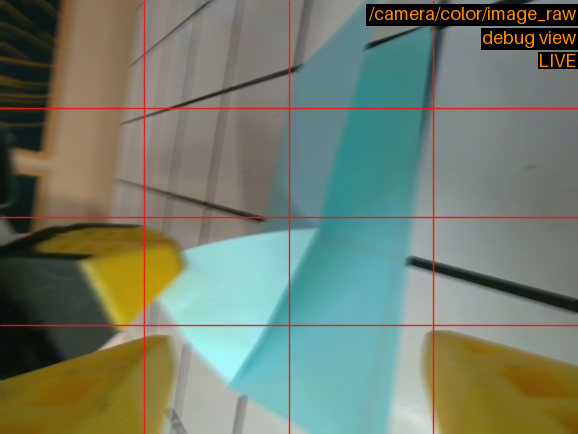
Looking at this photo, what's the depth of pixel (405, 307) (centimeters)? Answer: 15.0 centimeters.
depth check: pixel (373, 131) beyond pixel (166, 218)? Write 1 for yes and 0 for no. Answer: 0
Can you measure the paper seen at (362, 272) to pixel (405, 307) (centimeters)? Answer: 2.7 centimeters.
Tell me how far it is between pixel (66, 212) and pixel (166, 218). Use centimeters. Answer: 39.4 centimeters.
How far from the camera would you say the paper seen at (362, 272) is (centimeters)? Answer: 17.0 centimeters.
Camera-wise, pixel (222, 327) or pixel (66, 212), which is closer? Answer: Pixel (222, 327).
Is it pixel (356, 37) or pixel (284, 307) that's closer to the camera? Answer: Pixel (356, 37).
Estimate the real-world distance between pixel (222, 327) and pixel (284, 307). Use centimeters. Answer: 4.5 centimeters.
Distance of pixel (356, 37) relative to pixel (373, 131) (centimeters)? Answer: 5.0 centimeters.
